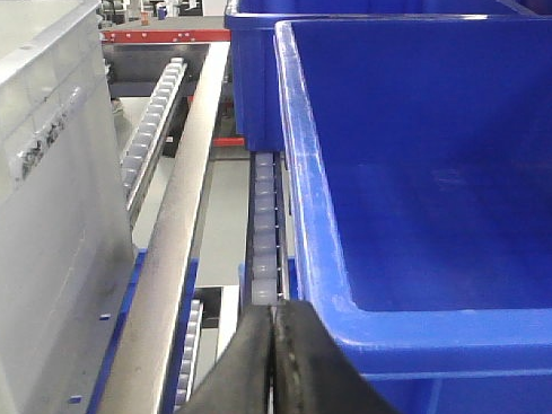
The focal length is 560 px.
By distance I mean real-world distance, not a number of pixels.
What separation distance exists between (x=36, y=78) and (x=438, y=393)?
0.24m

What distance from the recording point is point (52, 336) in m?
0.34

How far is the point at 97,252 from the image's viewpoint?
0.43 metres

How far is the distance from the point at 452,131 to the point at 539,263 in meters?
0.20

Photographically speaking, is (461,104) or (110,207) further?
(461,104)

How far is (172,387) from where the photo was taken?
0.35 metres

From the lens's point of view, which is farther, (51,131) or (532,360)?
(51,131)

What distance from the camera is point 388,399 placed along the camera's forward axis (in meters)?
0.18

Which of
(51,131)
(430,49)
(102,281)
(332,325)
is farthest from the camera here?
(430,49)

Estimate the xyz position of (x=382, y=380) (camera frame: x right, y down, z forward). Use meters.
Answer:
(0.033, 0.053, 0.174)

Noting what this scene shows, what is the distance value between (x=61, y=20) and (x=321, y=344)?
313 mm

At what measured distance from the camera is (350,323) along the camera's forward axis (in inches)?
6.92

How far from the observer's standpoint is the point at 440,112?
626mm

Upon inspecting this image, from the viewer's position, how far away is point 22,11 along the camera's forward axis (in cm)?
39.8

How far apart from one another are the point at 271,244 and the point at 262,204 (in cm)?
6.7

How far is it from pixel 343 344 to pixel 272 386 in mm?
59

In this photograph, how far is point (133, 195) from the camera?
62.3 cm

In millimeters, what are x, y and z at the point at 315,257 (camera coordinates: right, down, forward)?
(15, 19, 214)

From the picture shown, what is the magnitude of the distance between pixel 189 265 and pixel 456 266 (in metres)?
0.23

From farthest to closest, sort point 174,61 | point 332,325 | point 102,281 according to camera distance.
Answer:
1. point 174,61
2. point 102,281
3. point 332,325

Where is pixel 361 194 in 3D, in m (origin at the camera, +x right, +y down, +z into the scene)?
(0.093, -0.014, 0.604)

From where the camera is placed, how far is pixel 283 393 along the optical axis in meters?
0.10

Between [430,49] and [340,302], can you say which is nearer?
[340,302]
